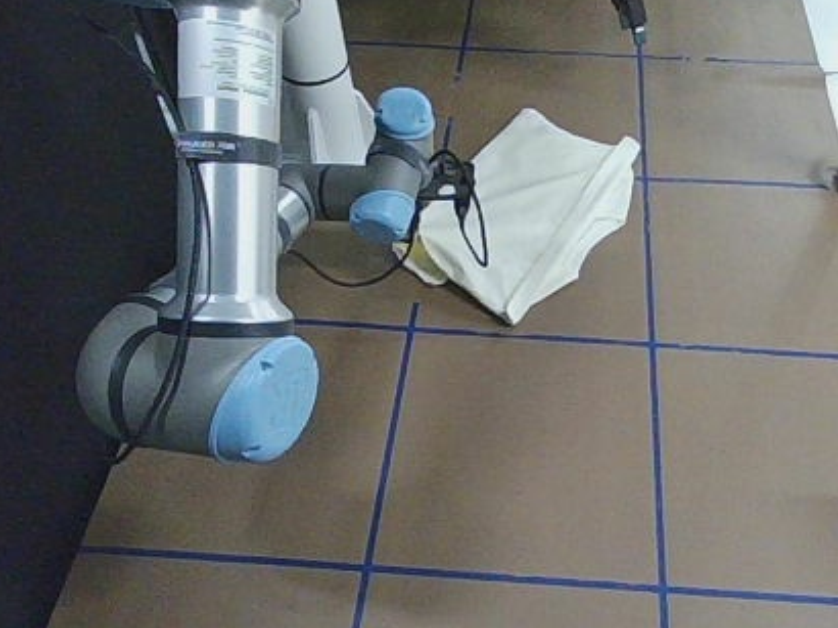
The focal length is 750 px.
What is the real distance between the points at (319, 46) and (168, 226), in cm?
41.2
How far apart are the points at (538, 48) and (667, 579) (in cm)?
122.6
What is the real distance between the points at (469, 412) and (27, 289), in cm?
60.7
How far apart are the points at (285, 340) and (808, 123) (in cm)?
129.7
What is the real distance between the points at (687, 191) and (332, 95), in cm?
67.6
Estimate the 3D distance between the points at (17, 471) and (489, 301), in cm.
70.5
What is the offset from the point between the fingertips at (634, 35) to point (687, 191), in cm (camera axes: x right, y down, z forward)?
10.1, 29.9, -0.4
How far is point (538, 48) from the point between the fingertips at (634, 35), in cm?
32.3
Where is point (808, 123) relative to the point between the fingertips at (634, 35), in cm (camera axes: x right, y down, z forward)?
37.7, 13.4, 11.1
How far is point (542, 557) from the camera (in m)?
1.028
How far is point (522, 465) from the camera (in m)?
1.104
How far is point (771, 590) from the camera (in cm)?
100.3
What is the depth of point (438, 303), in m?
1.282
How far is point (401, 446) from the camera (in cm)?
112.4
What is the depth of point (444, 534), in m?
1.048
